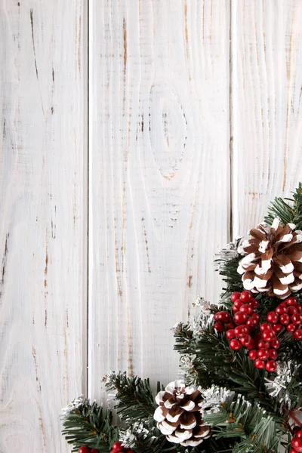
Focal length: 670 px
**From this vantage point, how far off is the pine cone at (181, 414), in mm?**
506 millimetres

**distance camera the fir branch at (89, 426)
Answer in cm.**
54.7 centimetres

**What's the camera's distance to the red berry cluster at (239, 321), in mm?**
471 millimetres

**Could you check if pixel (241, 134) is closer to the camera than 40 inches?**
yes

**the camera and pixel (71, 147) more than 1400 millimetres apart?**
no

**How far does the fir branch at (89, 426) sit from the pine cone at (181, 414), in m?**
0.087 metres

